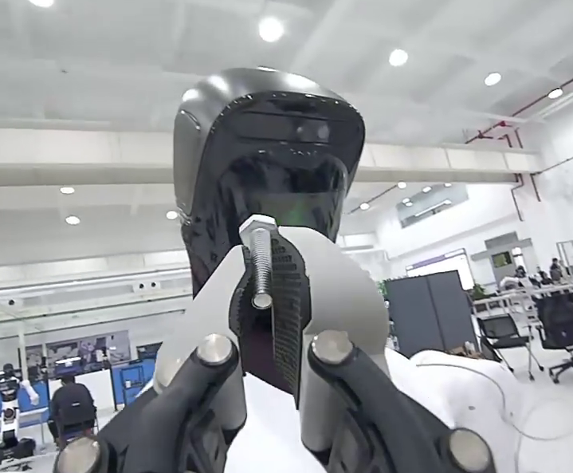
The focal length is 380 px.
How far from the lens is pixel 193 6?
3.893 m

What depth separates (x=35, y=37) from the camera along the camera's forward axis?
3783 mm

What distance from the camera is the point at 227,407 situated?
8.6cm

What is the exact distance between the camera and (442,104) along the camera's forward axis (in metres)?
6.105

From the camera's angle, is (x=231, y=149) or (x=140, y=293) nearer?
(x=231, y=149)

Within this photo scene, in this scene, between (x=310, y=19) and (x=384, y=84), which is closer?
(x=310, y=19)

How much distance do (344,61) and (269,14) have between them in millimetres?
1194

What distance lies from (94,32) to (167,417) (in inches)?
187.30

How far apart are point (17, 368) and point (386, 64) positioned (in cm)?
675.0

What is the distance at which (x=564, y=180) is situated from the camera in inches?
248.98

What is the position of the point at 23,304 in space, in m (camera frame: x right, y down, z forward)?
(-4.087, 1.049, 5.796)

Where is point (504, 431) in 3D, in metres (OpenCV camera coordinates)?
(0.242, 0.219, 0.405)

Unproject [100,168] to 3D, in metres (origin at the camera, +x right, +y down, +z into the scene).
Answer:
(-2.316, -0.812, 4.718)

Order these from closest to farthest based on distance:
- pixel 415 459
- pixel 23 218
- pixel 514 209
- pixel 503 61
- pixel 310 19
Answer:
1. pixel 415 459
2. pixel 310 19
3. pixel 503 61
4. pixel 23 218
5. pixel 514 209

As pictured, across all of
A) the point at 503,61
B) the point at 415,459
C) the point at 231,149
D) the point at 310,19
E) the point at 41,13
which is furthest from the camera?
the point at 503,61

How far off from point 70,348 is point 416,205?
6175 mm

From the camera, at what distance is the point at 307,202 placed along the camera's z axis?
340 millimetres

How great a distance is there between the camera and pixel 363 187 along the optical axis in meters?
6.740

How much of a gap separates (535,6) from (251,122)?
19.436 ft

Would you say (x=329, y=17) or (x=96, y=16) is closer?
(x=96, y=16)

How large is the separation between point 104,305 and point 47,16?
13.508ft

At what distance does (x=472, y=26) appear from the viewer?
15.543ft

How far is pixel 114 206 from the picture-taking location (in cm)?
623.7
